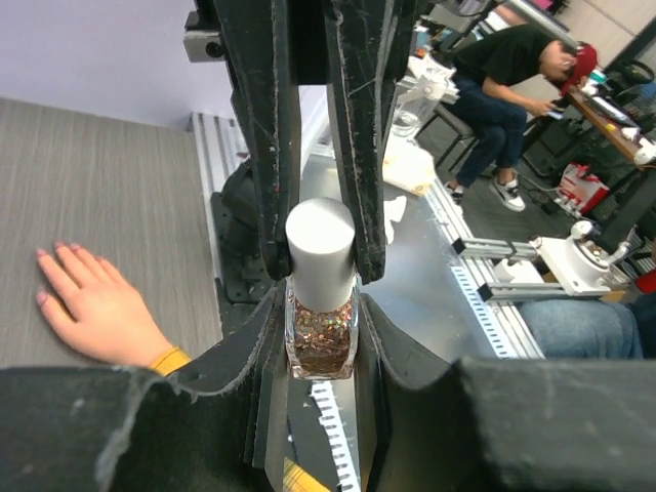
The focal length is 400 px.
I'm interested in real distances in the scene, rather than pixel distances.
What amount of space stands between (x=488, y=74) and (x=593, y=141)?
78.50 inches

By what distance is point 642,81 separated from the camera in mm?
3409

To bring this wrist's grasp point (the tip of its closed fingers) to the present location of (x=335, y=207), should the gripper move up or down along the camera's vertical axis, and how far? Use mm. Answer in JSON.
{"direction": "up", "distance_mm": 27}

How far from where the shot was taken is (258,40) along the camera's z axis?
83 mm

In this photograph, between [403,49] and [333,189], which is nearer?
[403,49]

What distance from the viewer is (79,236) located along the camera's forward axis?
492 mm

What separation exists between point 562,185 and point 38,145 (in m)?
4.23

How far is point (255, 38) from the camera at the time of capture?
83mm

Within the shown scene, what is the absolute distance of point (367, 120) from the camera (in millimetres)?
85

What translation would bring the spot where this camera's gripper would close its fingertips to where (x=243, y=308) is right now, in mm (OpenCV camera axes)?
(-109, 61, 382)

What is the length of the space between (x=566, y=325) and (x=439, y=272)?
0.30 m

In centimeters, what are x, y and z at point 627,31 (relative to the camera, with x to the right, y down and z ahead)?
(259.5, -188.3, 346.2)

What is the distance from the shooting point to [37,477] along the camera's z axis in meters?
0.03

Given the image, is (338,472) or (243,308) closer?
(338,472)

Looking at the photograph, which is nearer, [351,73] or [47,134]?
[351,73]

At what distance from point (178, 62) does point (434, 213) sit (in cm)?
58.1

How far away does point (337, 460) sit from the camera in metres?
0.46

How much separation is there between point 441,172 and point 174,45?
247.0cm

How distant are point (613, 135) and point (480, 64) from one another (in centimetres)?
88.8

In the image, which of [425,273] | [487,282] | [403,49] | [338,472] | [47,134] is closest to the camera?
[403,49]

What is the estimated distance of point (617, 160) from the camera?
3.61 m

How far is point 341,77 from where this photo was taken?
8.3 centimetres

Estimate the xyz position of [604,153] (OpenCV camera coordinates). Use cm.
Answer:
(251.6, -86.7, 363.8)

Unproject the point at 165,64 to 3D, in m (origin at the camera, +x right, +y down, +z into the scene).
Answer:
(-0.267, -0.301, 0.653)

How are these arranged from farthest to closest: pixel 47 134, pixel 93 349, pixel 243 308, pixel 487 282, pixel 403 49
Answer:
1. pixel 487 282
2. pixel 47 134
3. pixel 243 308
4. pixel 93 349
5. pixel 403 49

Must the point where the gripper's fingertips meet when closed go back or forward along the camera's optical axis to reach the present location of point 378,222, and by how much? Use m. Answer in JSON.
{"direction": "back", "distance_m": 0.061}

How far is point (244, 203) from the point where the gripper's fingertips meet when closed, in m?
0.35
